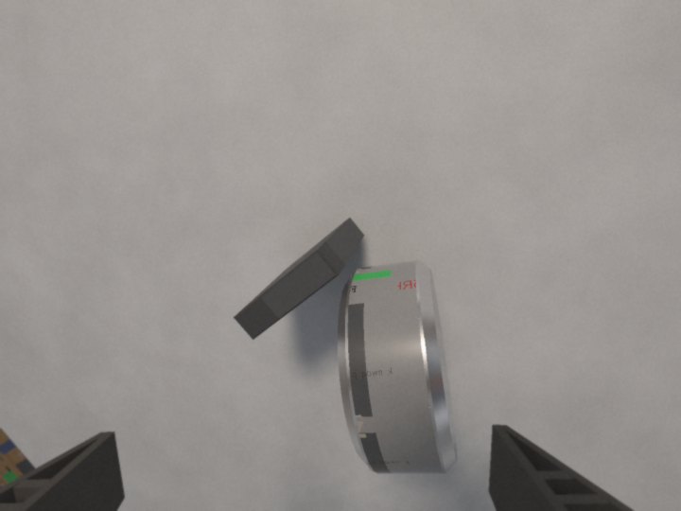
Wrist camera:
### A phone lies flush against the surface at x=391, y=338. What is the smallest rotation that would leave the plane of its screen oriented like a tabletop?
Around 42 deg.

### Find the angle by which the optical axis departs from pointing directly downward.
Around 20 deg.

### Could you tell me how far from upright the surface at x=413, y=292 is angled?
Around 28 deg.

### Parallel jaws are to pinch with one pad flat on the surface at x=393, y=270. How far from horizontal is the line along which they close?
Around 2 deg.

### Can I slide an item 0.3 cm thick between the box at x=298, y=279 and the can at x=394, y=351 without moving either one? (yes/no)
Yes.

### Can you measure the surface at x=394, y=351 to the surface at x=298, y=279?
Around 4.3 cm.

